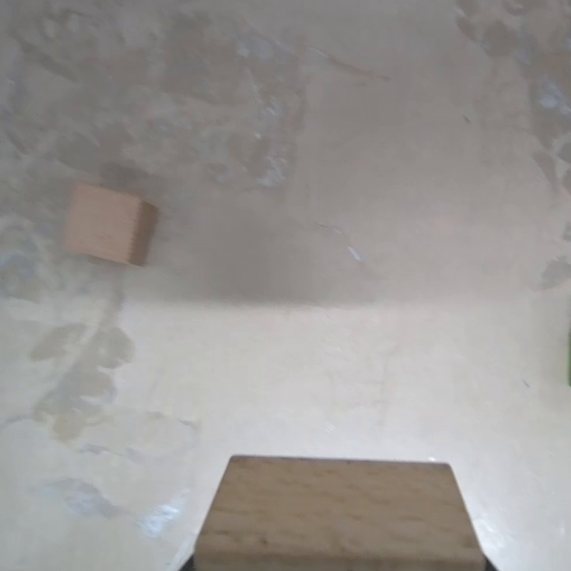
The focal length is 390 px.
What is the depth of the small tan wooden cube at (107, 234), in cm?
16.6
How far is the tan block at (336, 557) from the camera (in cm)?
7.2
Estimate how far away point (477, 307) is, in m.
0.216
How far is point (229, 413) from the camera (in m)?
0.203
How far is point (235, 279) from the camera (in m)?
0.202
